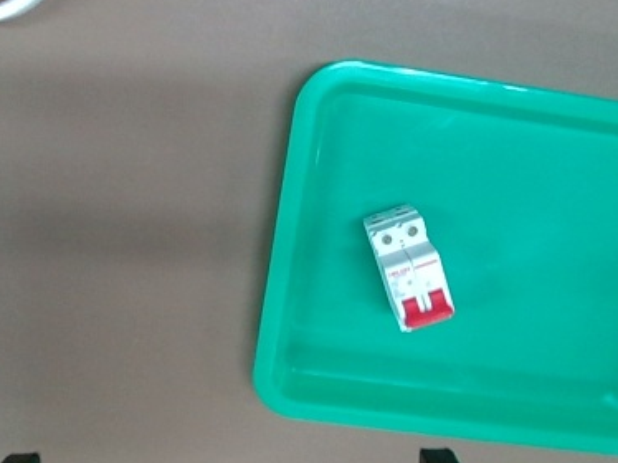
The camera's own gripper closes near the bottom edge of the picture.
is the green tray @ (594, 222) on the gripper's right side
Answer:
yes
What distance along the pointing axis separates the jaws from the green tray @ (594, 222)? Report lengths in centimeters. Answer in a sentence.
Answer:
Moving straight along its axis, the tool tip reaches the level of the green tray @ (594, 222) after 30.0 cm.
